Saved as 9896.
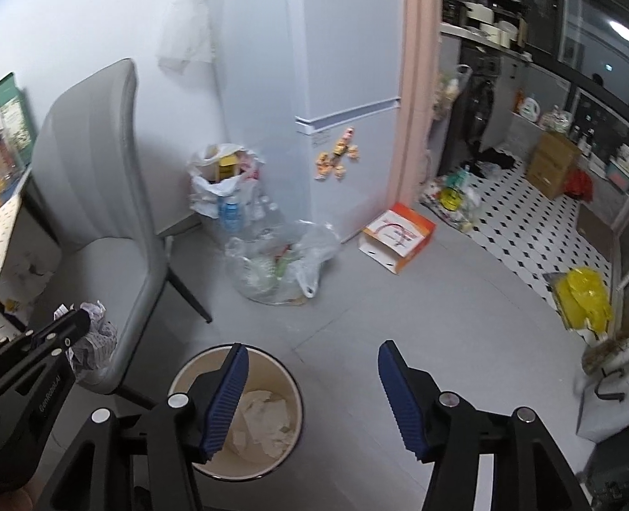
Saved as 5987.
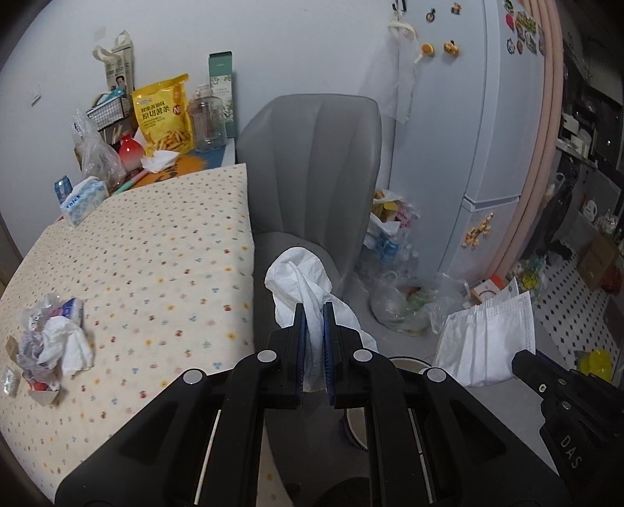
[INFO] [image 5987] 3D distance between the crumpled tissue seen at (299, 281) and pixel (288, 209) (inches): 27
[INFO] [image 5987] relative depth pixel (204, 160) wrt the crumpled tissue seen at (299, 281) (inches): 19
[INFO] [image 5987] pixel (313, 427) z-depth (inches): 27
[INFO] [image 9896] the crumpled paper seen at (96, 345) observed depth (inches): 6
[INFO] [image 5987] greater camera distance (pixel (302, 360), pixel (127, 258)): pixel (127, 258)
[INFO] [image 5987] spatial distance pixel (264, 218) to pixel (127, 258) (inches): 22
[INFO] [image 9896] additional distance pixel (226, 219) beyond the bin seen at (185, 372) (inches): 19
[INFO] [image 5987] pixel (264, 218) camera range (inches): 32
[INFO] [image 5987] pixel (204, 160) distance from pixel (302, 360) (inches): 27
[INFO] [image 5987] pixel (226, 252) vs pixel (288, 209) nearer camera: pixel (226, 252)
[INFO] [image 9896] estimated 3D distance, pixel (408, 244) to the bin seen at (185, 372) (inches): 35
